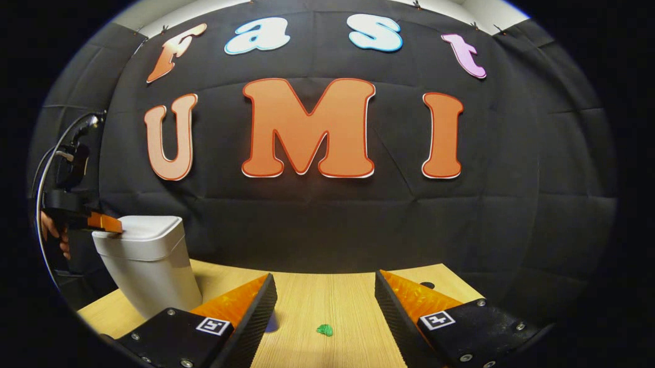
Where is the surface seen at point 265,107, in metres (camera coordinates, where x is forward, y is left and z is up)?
(0.500, 0.172, 0.245)

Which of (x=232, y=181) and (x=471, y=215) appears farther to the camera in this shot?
(x=471, y=215)

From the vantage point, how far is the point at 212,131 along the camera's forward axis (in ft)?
1.646

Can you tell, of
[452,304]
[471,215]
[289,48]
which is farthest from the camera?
[471,215]

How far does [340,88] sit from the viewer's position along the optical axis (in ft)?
1.656

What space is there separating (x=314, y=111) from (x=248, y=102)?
196 millimetres

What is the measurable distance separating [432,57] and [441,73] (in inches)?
3.32

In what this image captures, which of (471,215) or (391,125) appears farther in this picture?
(471,215)

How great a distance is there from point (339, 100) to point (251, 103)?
248 mm

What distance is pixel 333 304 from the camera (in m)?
0.476

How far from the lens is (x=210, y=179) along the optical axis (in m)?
0.531

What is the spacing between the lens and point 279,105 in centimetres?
50.2

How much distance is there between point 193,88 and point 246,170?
381mm

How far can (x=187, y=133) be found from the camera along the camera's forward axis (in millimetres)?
487

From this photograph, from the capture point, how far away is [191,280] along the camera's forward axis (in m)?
0.376

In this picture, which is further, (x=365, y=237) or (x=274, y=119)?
(x=365, y=237)

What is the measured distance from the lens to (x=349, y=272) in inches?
24.75

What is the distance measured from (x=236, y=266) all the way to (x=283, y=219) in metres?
0.306

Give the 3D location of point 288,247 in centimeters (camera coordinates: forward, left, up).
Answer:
(59.7, 12.4, -23.2)

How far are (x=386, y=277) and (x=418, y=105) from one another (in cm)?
58.0

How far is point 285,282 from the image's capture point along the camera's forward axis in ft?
1.923

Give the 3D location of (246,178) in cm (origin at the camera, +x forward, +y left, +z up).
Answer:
(53.8, 23.3, 1.8)

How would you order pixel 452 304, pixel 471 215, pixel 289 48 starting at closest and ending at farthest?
1. pixel 452 304
2. pixel 289 48
3. pixel 471 215
